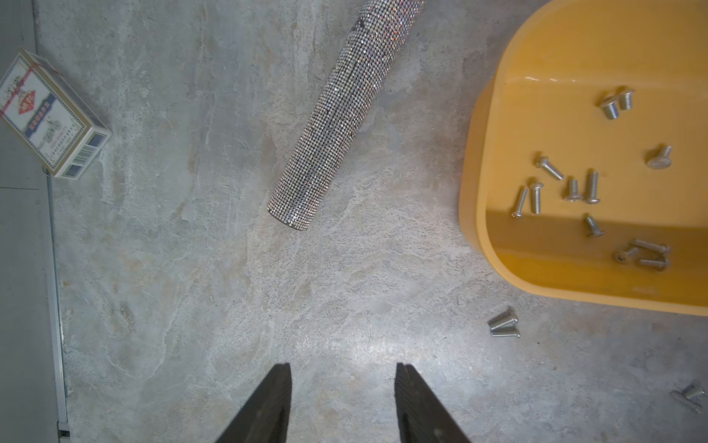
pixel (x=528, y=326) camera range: 21.9 cm
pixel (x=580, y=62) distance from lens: 18.2 cm
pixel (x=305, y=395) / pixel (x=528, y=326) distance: 21.6 cm
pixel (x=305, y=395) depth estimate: 24.2 cm
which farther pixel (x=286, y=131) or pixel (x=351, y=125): Pixel (x=286, y=131)
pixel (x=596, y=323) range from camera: 21.4 cm
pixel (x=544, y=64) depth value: 18.6 cm
